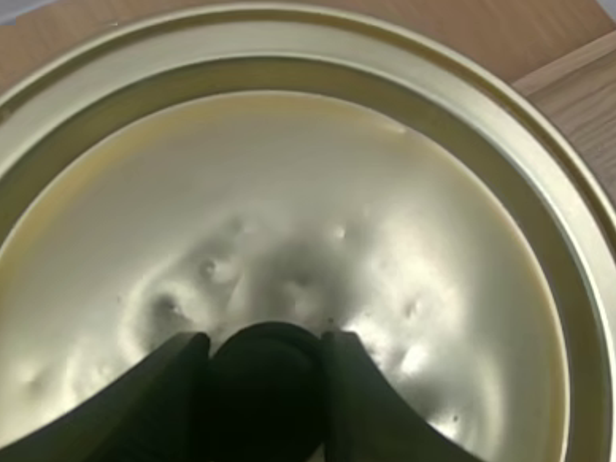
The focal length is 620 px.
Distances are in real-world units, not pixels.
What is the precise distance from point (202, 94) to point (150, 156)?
21mm

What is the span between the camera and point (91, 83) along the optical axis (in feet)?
0.503

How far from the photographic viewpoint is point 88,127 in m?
0.154

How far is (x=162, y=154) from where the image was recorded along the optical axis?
0.156 meters

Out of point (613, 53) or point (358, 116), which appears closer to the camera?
point (358, 116)

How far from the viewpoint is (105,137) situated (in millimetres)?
155

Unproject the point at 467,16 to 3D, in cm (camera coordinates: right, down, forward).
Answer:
(7.9, -10.7, 29.9)

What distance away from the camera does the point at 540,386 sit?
150 mm

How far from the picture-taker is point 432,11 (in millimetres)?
298

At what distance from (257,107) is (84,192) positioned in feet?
0.158

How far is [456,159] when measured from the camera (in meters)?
0.157

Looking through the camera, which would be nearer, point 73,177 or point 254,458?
point 254,458

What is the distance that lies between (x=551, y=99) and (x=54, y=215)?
220 millimetres

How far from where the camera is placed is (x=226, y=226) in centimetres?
15.5

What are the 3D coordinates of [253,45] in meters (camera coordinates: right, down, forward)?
(-0.014, -0.047, 0.156)

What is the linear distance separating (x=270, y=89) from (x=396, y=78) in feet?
0.106

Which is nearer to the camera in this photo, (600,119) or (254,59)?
(254,59)
